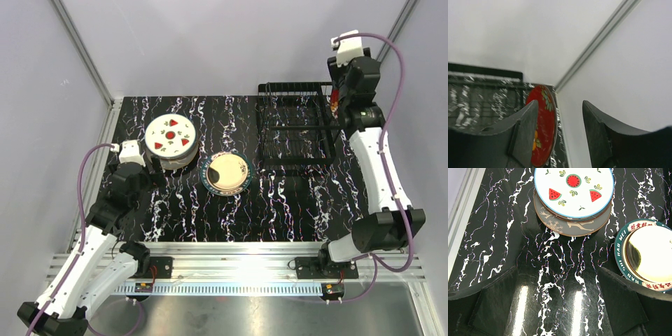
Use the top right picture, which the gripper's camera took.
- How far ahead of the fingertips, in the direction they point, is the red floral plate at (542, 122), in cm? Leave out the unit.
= 3.7
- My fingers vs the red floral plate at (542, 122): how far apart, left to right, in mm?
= 37 to the left
